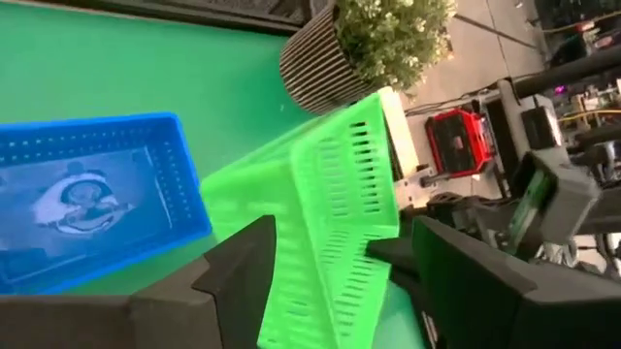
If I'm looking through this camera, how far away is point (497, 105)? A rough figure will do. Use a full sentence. From where the picture was taken, point (497, 105) is about 77 centimetres away.
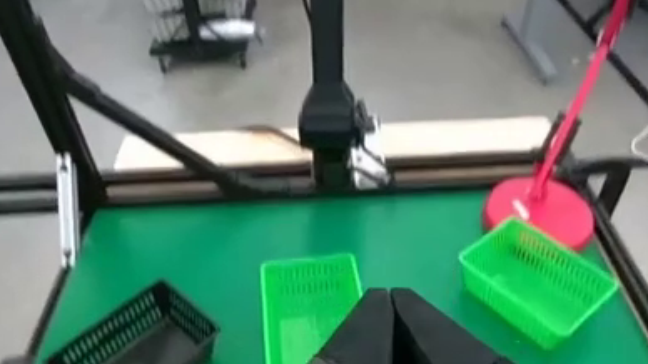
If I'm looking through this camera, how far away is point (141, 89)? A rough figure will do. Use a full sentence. From where the picture was taken, point (141, 89) is about 273 centimetres away.
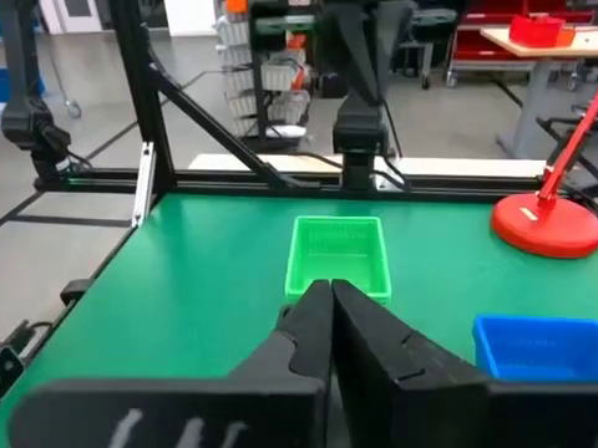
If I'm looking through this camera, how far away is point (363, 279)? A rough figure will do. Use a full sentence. From where the picture was taken, point (363, 279) is about 53 centimetres away.
